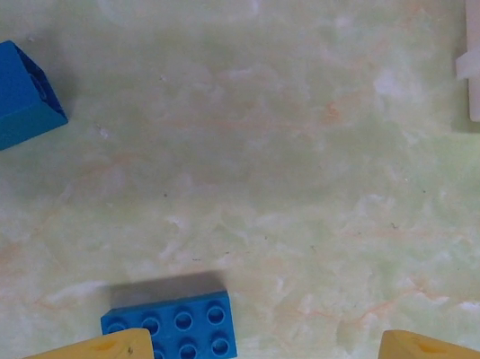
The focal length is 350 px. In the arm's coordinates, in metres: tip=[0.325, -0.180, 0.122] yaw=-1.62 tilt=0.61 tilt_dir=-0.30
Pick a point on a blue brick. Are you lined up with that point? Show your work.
Blue brick: at (191, 329)
Where the gripper would land if it went straight down: (234, 282)
Gap right in the image ~ -0.023 m
Gap up in the image ~ -0.021 m
Image right, in the arm's axes = (cos(yaw), sin(yaw)) = (cos(-1.62), sin(-1.62)) = (-0.049, -0.999)
Image up, in the arm's axes = (-sin(yaw), cos(yaw)) = (0.999, -0.049)
Move = gap right * image right + gap up * image up = -0.023 * (-0.049, -0.999) + (-0.021) * (0.999, -0.049) = (-0.020, 0.024) m
New position = tip + move = (0.325, -0.180) + (-0.020, 0.024) = (0.305, -0.156) m
Length of the move = sqrt((-0.020)**2 + 0.024**2) = 0.031 m
Lined up (within 0.02 m)? 0.031 >= 0.02, so no
